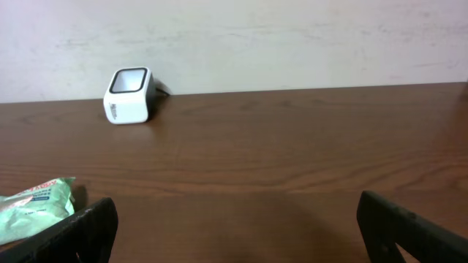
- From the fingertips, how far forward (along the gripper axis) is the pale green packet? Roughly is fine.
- ~5 inches
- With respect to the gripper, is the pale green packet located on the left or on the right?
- Left
